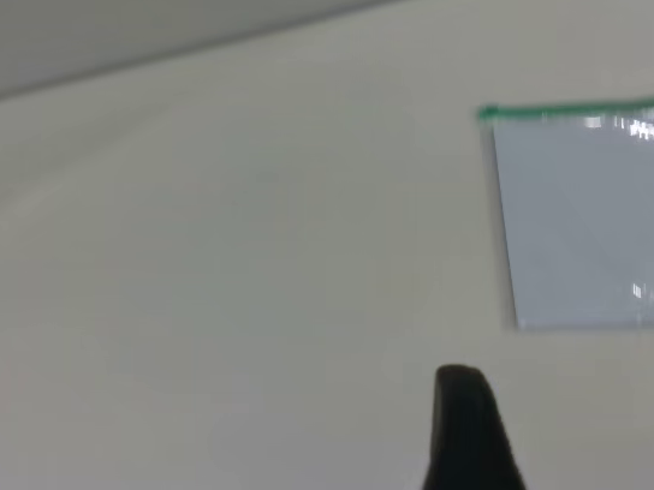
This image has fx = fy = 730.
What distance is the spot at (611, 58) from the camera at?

29.2 inches.

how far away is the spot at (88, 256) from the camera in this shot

27.5 inches.

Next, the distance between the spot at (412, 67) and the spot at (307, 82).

4.3 inches.

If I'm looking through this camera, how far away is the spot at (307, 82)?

30.0 inches.

